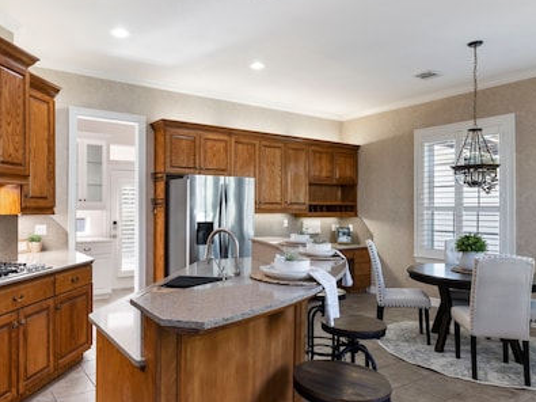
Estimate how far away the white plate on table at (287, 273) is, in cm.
194.0
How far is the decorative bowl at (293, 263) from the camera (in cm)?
196.0
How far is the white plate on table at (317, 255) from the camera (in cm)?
281.1
